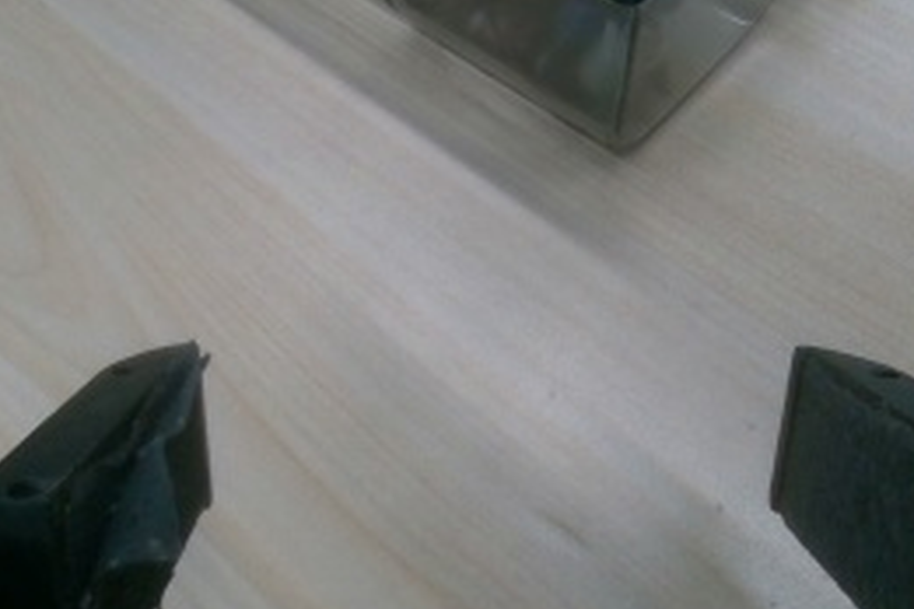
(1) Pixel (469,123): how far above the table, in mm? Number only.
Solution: 0
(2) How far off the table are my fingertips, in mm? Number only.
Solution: 27
